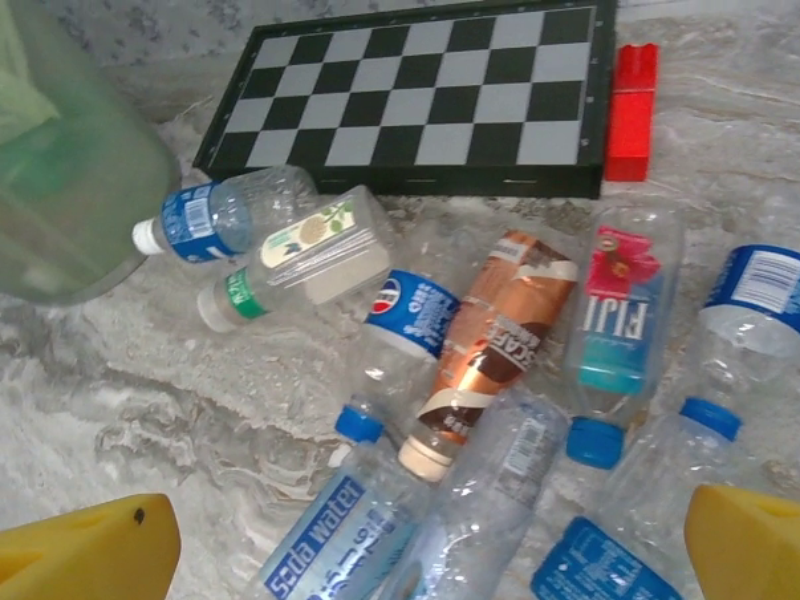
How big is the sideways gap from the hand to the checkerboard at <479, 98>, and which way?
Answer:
Right by 4.3 cm.
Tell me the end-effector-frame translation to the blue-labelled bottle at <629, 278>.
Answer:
Right by 11.9 cm; down by 3.6 cm; forward by 21.6 cm.
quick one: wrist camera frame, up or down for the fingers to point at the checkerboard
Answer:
Up.
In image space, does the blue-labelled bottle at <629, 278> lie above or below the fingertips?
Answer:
Above.
